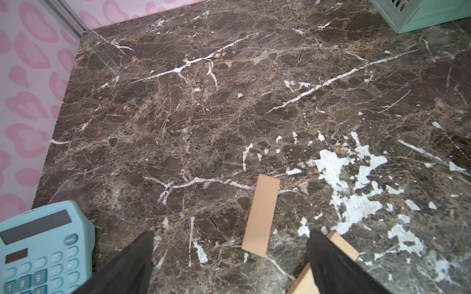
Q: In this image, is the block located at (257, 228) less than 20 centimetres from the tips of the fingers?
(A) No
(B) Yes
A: B
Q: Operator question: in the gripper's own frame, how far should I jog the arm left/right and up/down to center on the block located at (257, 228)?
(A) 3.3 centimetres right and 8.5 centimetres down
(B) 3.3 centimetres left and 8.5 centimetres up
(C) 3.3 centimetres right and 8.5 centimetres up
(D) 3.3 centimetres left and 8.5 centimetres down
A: A
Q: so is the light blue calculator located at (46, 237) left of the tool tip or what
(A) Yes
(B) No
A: A
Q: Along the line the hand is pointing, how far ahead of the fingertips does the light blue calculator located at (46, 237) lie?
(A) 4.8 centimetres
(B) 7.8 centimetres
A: B
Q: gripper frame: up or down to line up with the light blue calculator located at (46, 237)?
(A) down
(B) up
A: A
